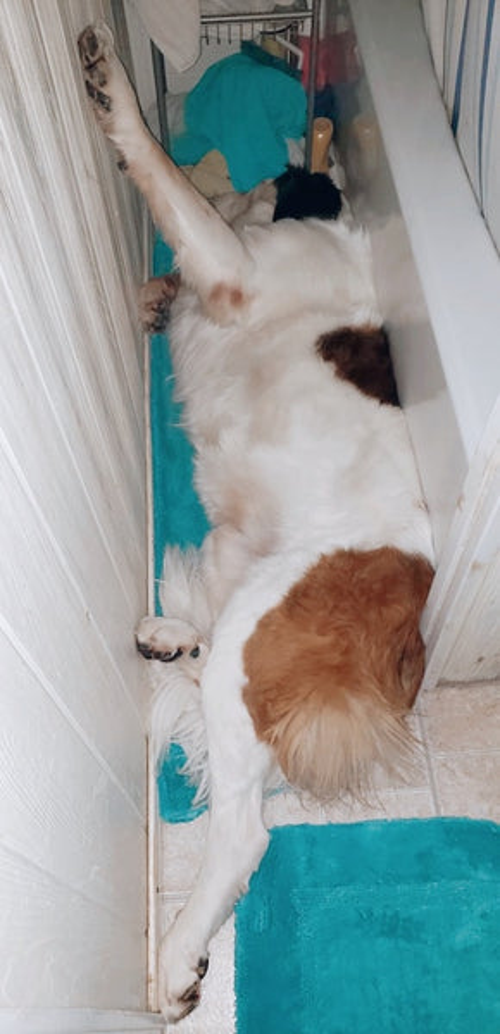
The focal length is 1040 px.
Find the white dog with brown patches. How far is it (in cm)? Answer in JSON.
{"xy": [280, 516], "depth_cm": 156.8}
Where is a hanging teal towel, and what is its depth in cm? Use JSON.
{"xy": [243, 119], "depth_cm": 218.1}
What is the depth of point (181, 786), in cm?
157.6
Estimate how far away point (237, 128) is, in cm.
218.7
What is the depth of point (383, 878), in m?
1.503
